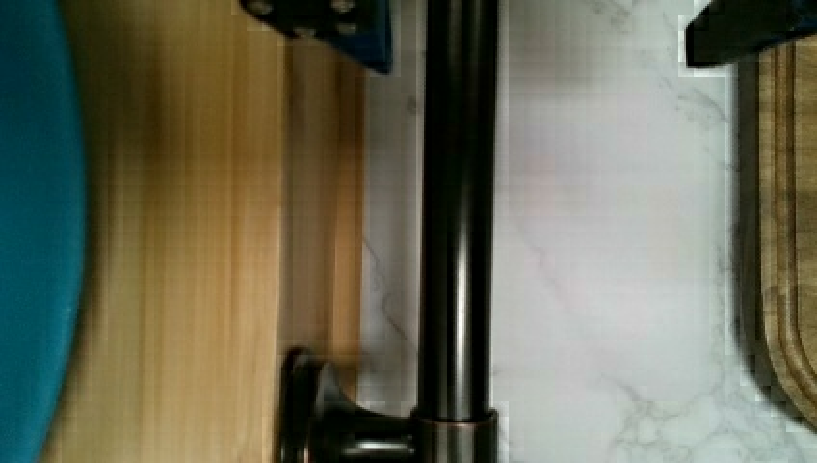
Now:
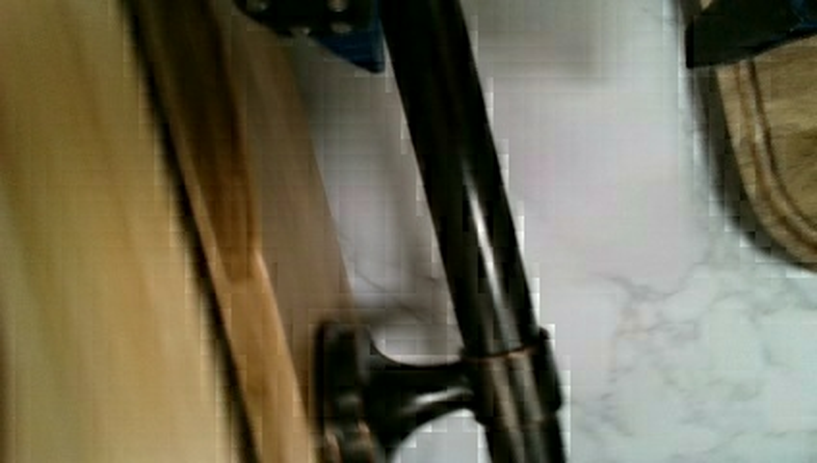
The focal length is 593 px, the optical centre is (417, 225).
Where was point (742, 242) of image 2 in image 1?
[751, 384]
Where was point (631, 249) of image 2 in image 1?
[645, 363]
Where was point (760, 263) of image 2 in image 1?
[763, 409]
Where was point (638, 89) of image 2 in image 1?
[684, 219]
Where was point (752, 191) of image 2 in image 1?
[769, 338]
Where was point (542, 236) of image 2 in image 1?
[565, 328]
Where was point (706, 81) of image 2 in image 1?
[748, 228]
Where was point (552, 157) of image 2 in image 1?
[591, 258]
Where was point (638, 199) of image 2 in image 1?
[663, 318]
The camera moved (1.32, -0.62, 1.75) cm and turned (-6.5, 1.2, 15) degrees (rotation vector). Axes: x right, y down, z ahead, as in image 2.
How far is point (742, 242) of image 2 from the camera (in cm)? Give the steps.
Match in image 1: (751, 384)
Lens distortion: small
Without the rotation = (751, 384) rotated by (6.5, -1.2, -15) degrees = (750, 226)
Parallax in y = 226 - 242 = -16 px
Pixels from centre = 226 - 225 = 1 px
Depth = (focal length * move down - pixels from centre * move ahead) / parallax = (593 * (-0.62) - 1 * 1.75) / (-16) = (-367.66 - 1.75) / (-16) = -369.41 / (-16) = 23.1 cm
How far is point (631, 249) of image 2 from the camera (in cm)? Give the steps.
Match in image 1: (645, 363)
Lens distortion: small
Without the rotation = (645, 363) rotated by (6.5, -1.2, -15) degrees = (647, 233)
Parallax in x = 647 - 631 = 16 px
Pixels from centre = 647 - 417 = 230 px
Depth = (focal length * move right - pixels from centre * move ahead) / parallax = (593 * 1.32 - 230 * 1.75) / 16 = (782.76 - 402.5) / 16 = 380.26 / 16 = 23.8 cm
